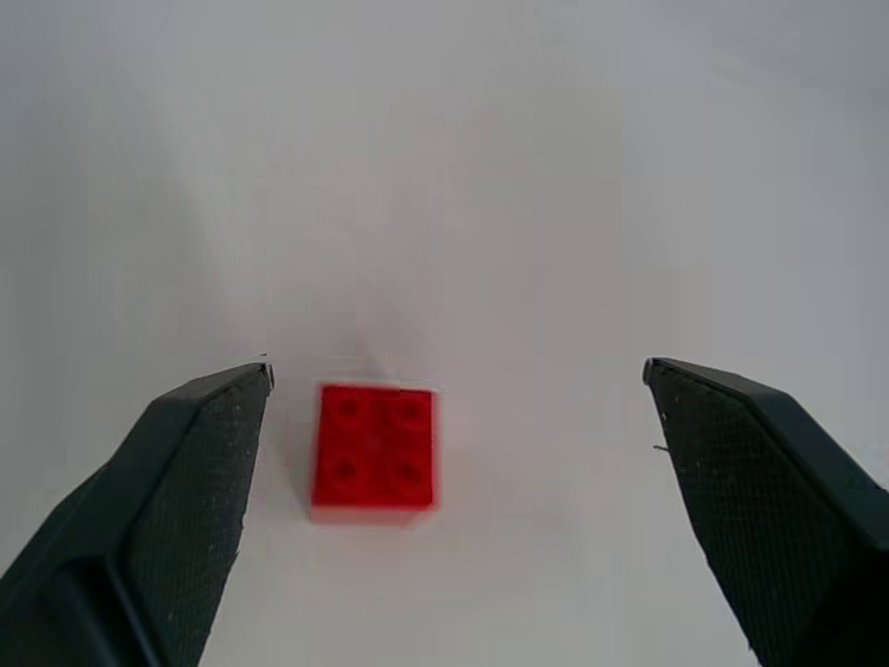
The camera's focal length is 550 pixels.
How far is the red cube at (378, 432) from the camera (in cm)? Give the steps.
Real size ≈ 3.3 cm
Edges: (372, 512), (382, 385)
Apparent size = sqrt((382 - 372)^2 + (512 - 385)^2) = 127 px
Distance = focal length * real size / apparent size = 550 * 3.3 / 127 = 14.3 cm
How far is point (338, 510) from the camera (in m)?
0.138
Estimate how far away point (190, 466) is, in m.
0.069
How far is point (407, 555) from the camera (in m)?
0.138
